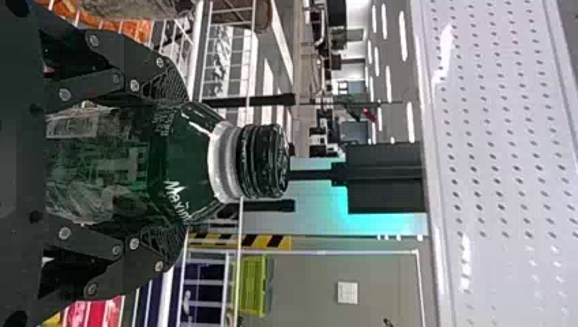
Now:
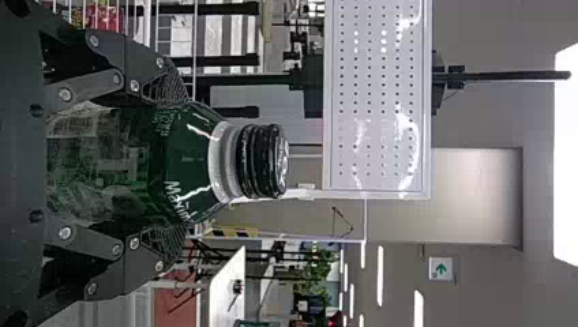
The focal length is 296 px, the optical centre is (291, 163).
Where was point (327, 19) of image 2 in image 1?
[423, 140]
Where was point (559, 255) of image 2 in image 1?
out of view
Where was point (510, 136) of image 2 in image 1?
out of view
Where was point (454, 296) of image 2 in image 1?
out of view
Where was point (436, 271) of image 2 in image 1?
out of view
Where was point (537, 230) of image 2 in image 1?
out of view
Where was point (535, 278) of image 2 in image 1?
out of view
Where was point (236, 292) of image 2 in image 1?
out of view
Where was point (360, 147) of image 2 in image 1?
out of view
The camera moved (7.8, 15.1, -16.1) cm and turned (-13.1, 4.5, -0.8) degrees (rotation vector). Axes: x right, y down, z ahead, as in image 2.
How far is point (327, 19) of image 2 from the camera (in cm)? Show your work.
In image 1: (423, 140)
Lens distortion: small
Without the rotation = (423, 140) rotated by (13.1, -4.5, 0.8) degrees = (402, 73)
Parallax in x = 402 - 327 = 75 px
Pixels from centre = 402 - 291 = 111 px
Depth = (focal length * move right - pixels from centre * move ahead) / parallax = (296 * 7.8 - 111 * (-16.1)) / 75 = (2308.8 - (-1787.1)) / 75 = 4095.9 / 75 = 54.6 cm
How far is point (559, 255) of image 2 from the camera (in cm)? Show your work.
In image 1: out of view, so can't triangulate
Depth ≈ 144.7 cm
